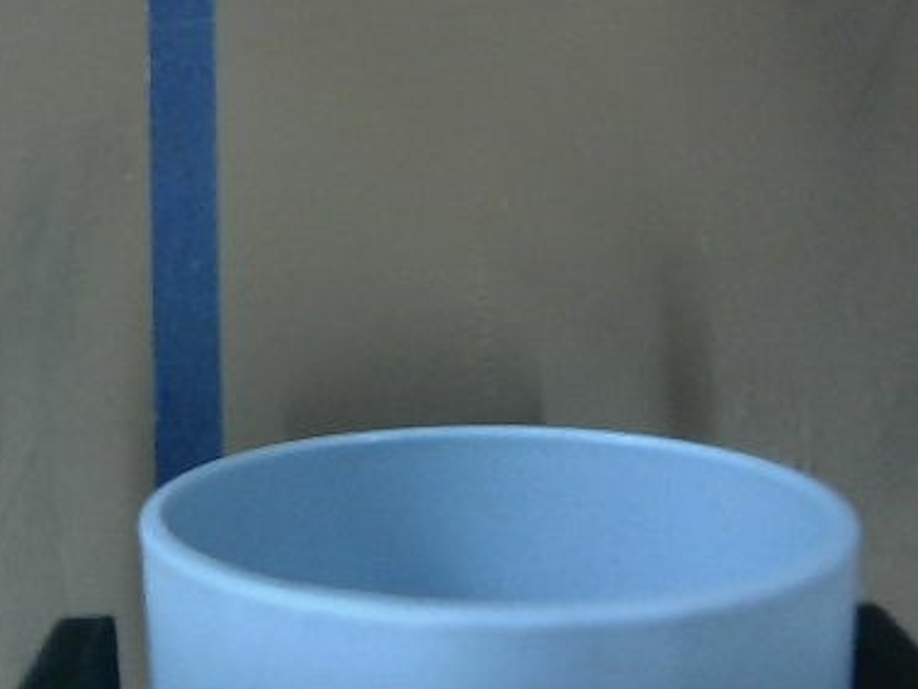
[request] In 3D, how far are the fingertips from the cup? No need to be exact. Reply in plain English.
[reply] The cup sits 66 mm from the gripper's fingertips.
